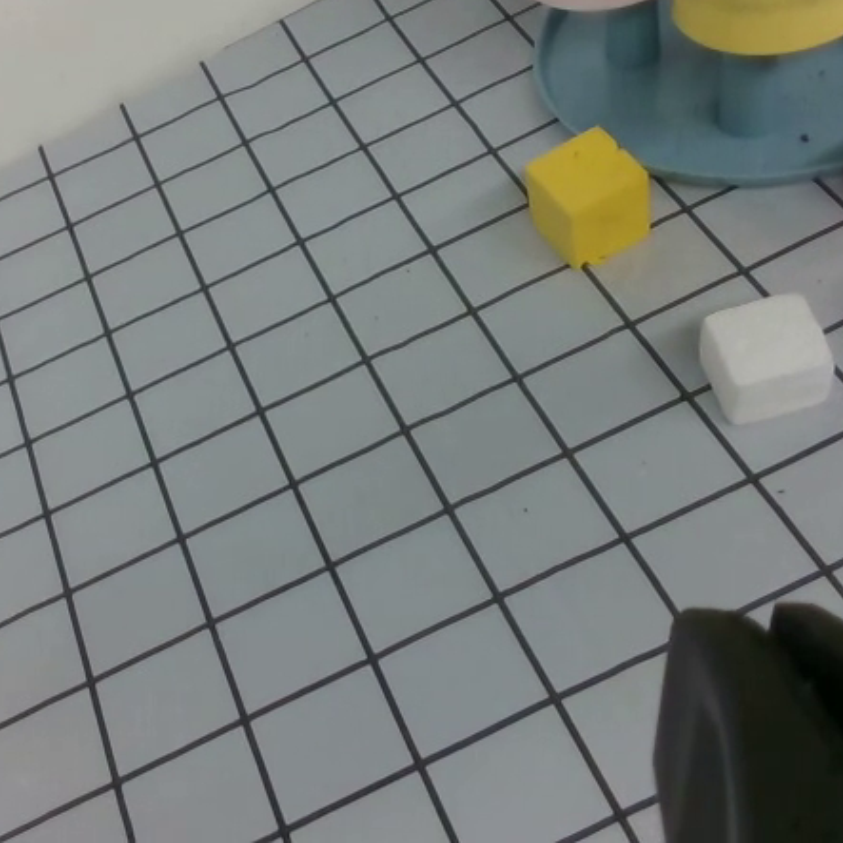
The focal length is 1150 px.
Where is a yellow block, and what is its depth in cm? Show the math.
Location: (588, 191)
Endpoints: (563, 143), (618, 252)
Apparent size = √((618 - 563)² + (252 - 143)²) = 122 px
True size ≈ 5.0 cm
Depth = focal length × true size / apparent size = 1150 × 5.0 / 122 = 47.1 cm
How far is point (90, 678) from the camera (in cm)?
42.6
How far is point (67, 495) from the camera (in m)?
0.480
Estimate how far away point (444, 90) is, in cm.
57.1
